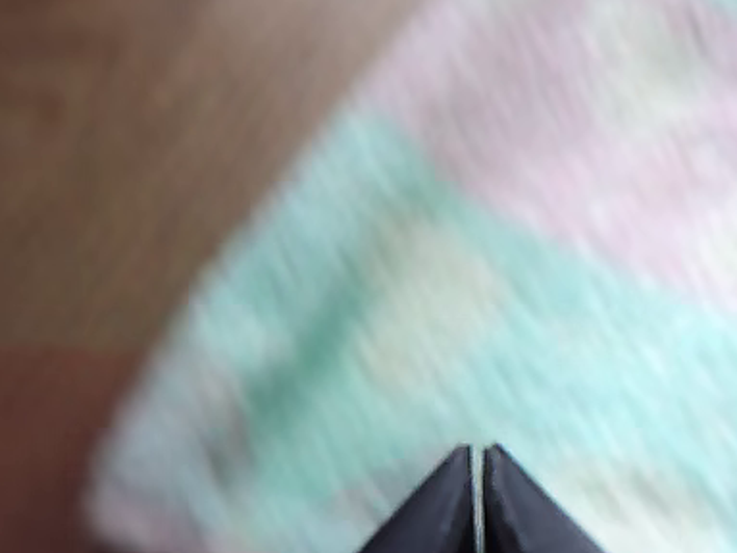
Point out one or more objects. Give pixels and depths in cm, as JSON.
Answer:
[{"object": "towel", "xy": [628, 255], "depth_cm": 16.7}]

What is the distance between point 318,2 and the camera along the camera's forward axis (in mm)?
201

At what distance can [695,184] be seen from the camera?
0.184m

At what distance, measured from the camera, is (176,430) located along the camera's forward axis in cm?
14.0

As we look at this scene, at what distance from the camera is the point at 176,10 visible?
19.2 cm

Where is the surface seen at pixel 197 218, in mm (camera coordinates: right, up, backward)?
(-33, 11, -171)

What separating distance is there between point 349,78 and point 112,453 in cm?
9.4

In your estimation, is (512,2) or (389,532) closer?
(389,532)

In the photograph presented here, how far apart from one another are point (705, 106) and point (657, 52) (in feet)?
0.057

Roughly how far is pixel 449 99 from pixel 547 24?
3.6cm

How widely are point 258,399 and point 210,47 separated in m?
0.086

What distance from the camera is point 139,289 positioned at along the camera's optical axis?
0.534 ft

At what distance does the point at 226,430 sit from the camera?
138 millimetres

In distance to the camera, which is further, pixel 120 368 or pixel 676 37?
pixel 676 37

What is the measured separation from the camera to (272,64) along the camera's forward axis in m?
0.191

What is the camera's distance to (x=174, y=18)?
7.53 inches

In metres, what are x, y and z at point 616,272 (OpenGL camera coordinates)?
(0.048, 0.001, -0.164)
